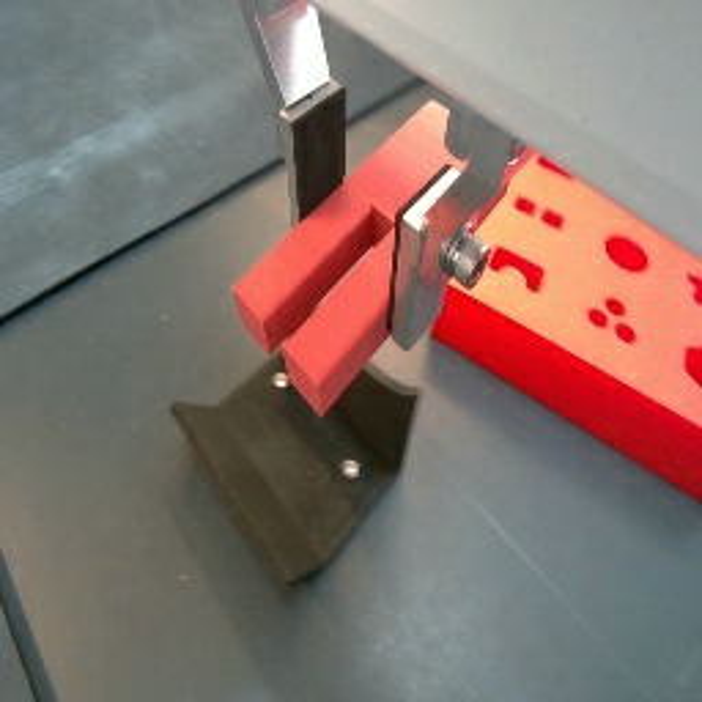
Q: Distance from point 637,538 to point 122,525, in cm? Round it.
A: ~35cm
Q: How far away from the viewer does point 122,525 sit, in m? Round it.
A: I'd say 0.28m.
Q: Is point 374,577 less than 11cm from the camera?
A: no
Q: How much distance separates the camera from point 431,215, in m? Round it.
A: Point 431,215 sits about 0.11m away.
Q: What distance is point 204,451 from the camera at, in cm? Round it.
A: About 27cm.
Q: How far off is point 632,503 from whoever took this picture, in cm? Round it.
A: About 30cm from the camera.
